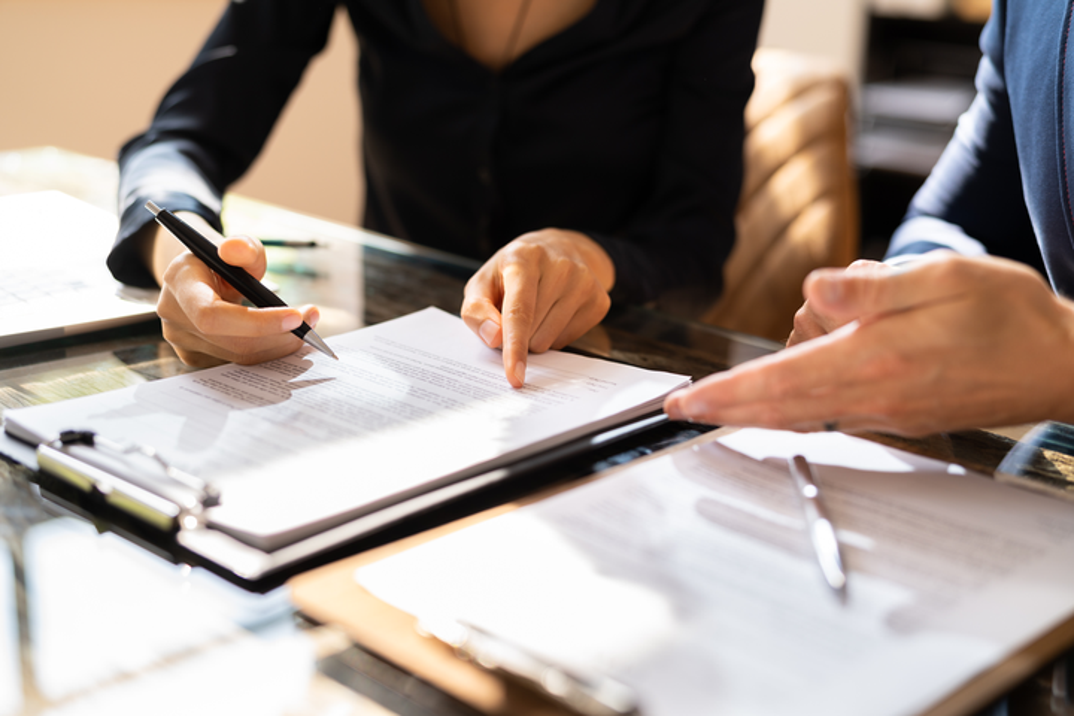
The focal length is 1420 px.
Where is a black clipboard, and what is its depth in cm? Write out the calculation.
Position in the image: (184, 497)
Edges: (52, 503), (697, 431)
Apparent size = √((697 − 52)² + (503 − 431)²) = 649 px
True size ≈ 29.2 cm
Distance = focal length × true size / apparent size = 1420 × 29.2 / 649 = 63.9 cm
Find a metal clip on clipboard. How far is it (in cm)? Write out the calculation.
Position in the image: (129, 479)
Edges: (41, 445), (218, 503)
Apparent size = √((218 − 41)² + (503 − 445)²) = 186 px
True size ≈ 8.5 cm
Distance = focal length × true size / apparent size = 1420 × 8.5 / 186 = 64.9 cm
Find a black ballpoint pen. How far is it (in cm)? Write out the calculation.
Position in the image: (231, 272)
Edges: (146, 202), (337, 358)
Apparent size = √((337 − 146)² + (358 − 202)²) = 247 px
True size ≈ 14.3 cm
Distance = focal length × true size / apparent size = 1420 × 14.3 / 247 = 82.2 cm
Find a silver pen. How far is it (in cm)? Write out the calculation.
Position in the image: (819, 525)
Edges: (797, 455), (843, 598)
Apparent size = √((843 − 797)² + (598 − 455)²) = 150 px
True size ≈ 6.4 cm
Distance = focal length × true size / apparent size = 1420 × 6.4 / 150 = 60.6 cm
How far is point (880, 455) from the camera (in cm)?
68.3
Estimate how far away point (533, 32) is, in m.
1.249
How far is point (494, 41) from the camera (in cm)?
125.9
